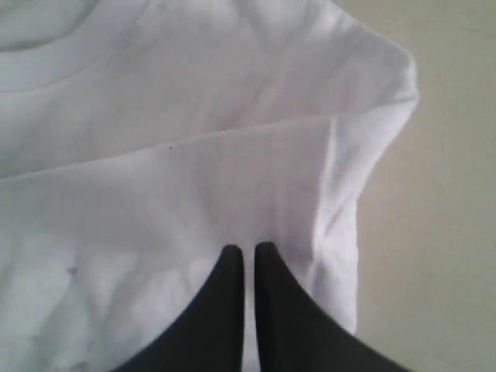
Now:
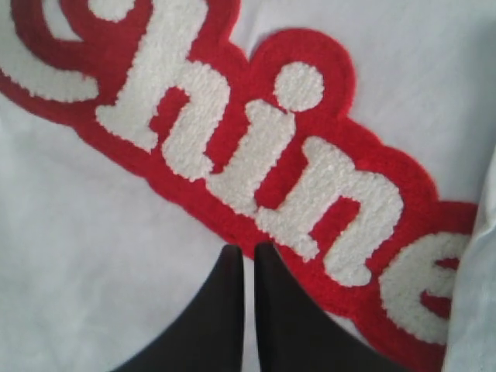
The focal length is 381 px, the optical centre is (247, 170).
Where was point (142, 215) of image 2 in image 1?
out of view
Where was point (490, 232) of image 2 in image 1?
out of view
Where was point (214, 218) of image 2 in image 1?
out of view
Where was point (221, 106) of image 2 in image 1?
out of view
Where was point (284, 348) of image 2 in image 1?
on the gripper
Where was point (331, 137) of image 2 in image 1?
out of view
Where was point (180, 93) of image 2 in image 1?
out of view
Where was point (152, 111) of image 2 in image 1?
out of view
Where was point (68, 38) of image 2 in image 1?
out of view
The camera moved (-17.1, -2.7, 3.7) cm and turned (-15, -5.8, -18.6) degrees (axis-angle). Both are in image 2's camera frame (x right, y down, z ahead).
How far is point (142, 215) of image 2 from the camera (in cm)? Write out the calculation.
Same point in image 1: out of view, so can't triangulate
Depth by eye: about 14.9 cm
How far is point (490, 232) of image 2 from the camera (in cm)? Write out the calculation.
Same point in image 1: out of view, so can't triangulate
Depth by eye: about 12.2 cm
